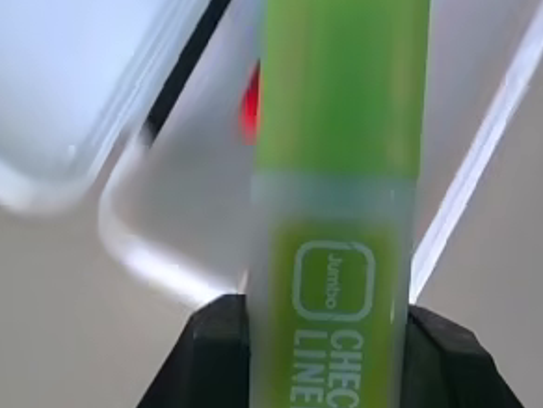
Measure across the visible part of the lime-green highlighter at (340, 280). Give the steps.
Real span ≈ 2.3 cm
Edges: (251, 274), (406, 285)
Span in the image = sqrt((406 - 251)^2 + (285 - 274)^2) = 155 px
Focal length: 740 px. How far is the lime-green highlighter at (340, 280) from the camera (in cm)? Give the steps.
Distance = focal length * real span / span in the image = 740 * 2.3 / 155 = 11.0 cm
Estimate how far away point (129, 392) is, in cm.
20.1
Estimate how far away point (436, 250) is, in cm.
18.4
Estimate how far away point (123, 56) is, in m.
0.199
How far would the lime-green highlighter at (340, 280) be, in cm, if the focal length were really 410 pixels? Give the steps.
Distance = focal length * real span / span in the image = 410 * 2.3 / 155 = 6.1 cm
